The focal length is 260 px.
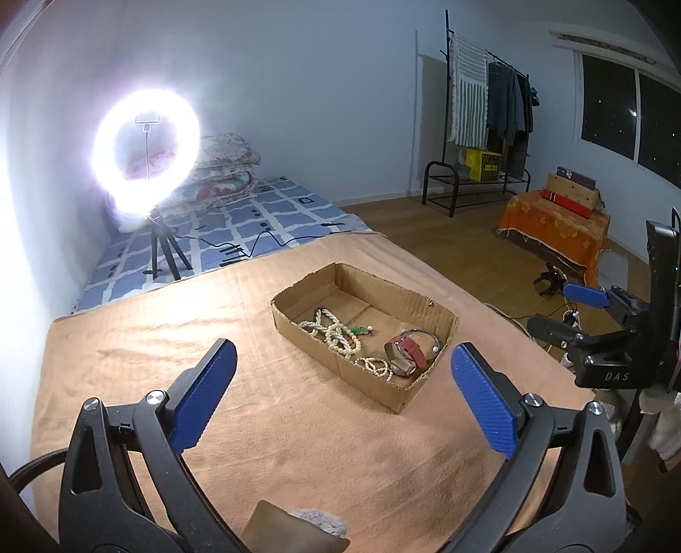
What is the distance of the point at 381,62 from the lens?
1538 mm

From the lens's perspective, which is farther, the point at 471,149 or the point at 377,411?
the point at 471,149

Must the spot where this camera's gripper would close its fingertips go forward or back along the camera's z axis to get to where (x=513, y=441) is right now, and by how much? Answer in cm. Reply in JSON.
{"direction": "back", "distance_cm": 7.8}

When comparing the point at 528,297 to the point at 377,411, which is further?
the point at 528,297

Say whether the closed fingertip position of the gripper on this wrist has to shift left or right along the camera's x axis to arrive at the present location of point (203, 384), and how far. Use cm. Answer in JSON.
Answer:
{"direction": "left", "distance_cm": 4.7}

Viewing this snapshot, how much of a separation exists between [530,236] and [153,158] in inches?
82.29

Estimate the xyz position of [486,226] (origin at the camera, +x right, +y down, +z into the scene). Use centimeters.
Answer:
(107.1, -31.6, 171.8)

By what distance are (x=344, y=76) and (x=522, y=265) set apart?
1.694 meters

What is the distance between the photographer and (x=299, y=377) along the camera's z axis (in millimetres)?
359

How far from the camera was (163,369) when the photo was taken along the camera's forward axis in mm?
344

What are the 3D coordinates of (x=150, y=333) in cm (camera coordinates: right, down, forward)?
(-37.7, 12.7, 40.7)

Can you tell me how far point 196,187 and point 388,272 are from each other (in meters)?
0.930

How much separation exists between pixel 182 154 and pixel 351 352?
560mm

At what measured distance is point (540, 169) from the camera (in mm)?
2215

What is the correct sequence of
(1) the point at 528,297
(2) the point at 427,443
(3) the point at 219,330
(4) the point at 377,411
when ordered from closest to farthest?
(2) the point at 427,443
(4) the point at 377,411
(3) the point at 219,330
(1) the point at 528,297

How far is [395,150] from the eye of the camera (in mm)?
2005

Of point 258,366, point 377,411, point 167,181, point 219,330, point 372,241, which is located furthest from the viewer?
point 372,241

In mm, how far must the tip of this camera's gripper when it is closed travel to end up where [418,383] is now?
204

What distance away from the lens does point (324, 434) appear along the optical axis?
28.2cm

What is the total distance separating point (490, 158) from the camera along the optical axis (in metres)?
1.901

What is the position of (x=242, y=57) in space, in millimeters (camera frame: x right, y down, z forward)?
(-597, -1281, 1122)

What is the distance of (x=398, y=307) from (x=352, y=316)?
84 millimetres

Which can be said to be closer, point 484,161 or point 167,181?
point 167,181

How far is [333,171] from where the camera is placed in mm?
1848

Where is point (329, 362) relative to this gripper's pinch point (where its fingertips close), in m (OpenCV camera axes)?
(-0.017, 0.096, 0.223)

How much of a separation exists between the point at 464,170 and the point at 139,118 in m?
2.114

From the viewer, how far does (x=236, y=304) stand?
497mm
